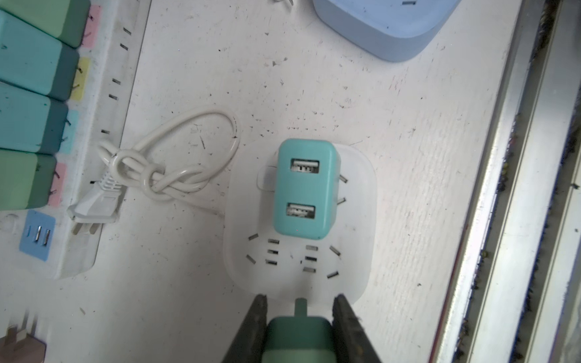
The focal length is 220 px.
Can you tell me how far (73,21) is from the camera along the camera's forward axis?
0.182m

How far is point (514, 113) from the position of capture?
142 mm

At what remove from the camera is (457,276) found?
0.478 feet

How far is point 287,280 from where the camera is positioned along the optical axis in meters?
0.142

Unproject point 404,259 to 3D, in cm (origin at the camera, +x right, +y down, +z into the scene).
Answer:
(8.0, 5.1, 15.4)

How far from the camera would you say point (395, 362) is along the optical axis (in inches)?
6.05

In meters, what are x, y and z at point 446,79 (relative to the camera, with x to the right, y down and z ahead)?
(0.109, -0.067, 0.151)

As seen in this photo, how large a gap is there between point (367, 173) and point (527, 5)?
15.4cm

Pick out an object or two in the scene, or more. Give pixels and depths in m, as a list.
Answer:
- green plug (299, 341): 0.077 m
- white socket (292, 281): 0.141 m
- teal adapter (306, 189): 0.094 m

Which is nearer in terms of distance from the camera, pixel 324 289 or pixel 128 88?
pixel 324 289

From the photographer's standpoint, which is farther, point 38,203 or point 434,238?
point 38,203

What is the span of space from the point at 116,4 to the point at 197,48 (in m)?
0.068

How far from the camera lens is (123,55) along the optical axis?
0.200 metres

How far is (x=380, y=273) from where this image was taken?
0.158m

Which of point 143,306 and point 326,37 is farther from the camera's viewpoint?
point 143,306

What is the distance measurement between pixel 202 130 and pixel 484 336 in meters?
0.249

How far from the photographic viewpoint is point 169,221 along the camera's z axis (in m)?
0.201

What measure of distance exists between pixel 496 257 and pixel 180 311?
0.240m
